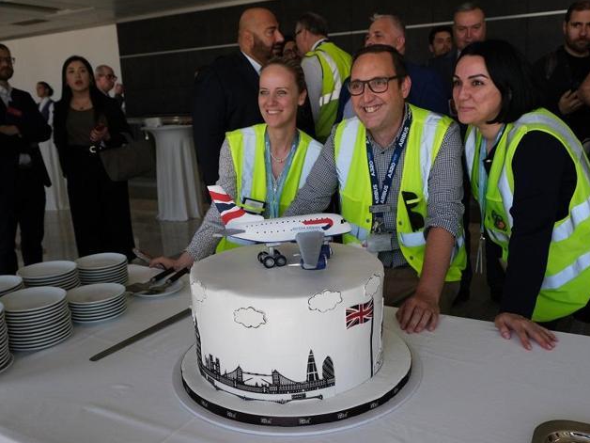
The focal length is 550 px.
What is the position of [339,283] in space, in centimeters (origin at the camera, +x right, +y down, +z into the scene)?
(8, 11, 95)

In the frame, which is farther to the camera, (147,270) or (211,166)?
(211,166)

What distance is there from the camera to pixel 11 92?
12.4 ft

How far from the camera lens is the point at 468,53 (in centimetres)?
162

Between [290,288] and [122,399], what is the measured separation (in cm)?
39

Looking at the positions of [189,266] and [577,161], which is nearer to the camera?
[577,161]

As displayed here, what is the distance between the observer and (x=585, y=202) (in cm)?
152

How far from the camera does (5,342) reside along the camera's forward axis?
3.85 feet

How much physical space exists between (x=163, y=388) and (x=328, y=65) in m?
2.47

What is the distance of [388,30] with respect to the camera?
308 cm

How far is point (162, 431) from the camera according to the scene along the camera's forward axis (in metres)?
0.93

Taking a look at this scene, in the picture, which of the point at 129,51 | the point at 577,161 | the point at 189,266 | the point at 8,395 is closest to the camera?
the point at 8,395

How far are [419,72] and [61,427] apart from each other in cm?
234

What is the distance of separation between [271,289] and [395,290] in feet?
3.01

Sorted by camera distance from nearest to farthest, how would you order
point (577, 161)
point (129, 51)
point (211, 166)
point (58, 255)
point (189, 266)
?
point (577, 161) < point (189, 266) < point (211, 166) < point (58, 255) < point (129, 51)

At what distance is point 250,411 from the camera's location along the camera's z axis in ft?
3.03

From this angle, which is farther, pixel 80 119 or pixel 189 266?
pixel 80 119

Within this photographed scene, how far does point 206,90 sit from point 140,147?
130 centimetres

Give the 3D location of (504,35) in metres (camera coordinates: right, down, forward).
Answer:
(3.17, -2.80, 8.21)

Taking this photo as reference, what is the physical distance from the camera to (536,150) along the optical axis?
1.46 metres

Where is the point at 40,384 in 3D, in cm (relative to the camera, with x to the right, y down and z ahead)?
(-51, 33, 111)

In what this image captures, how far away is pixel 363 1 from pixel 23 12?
701 centimetres

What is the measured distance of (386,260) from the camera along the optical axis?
186 centimetres
